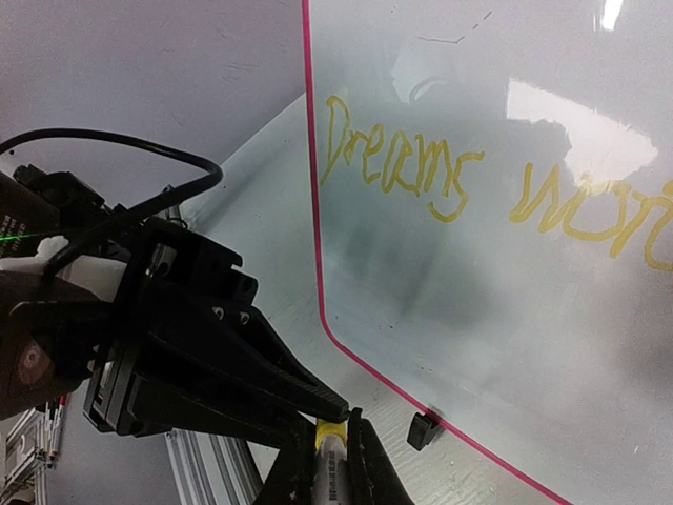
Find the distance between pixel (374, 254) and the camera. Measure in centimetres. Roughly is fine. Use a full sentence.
From the viewpoint of this photo, pixel (374, 254) is 22 centimeters away.

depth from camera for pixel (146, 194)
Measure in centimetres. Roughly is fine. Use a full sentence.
The picture puts pixel (146, 194) at a depth of 66 centimeters.

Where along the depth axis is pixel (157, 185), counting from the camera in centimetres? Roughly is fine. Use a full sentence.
The estimated depth of pixel (157, 185) from the camera is 66 centimeters.

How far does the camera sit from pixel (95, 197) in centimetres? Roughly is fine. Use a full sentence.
Pixel (95, 197) sits 22 centimeters from the camera.

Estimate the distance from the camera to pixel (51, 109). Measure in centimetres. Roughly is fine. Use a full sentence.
The depth of pixel (51, 109) is 47 centimeters.

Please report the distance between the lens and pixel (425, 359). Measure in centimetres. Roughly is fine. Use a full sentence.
From where the picture was taken, pixel (425, 359) is about 21 centimeters away.

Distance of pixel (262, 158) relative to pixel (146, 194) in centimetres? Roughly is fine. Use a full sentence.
Measured point to point, pixel (146, 194) and pixel (262, 158) are 27 centimeters apart.

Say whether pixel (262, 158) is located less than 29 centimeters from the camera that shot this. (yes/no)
no

